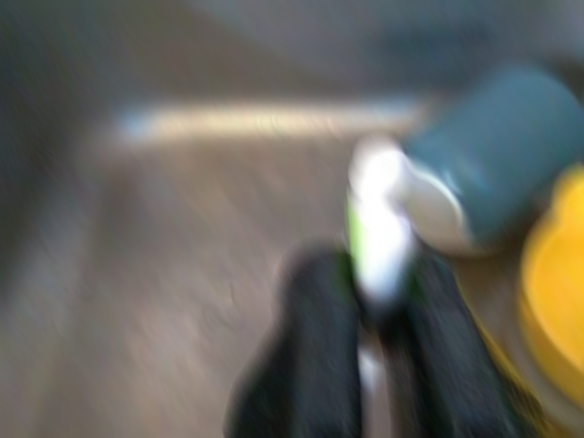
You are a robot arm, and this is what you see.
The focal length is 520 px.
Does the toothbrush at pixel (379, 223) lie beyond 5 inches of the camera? no
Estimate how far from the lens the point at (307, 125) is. 14.1 inches
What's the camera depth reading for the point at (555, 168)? 10.1 inches
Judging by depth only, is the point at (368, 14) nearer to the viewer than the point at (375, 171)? no
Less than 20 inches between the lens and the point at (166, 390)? yes
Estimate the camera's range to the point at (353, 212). 3.5 inches
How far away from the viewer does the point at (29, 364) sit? 10.0 inches
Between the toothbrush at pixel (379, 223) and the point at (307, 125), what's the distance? 11.3 inches
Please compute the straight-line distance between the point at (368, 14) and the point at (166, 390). 9.6 inches
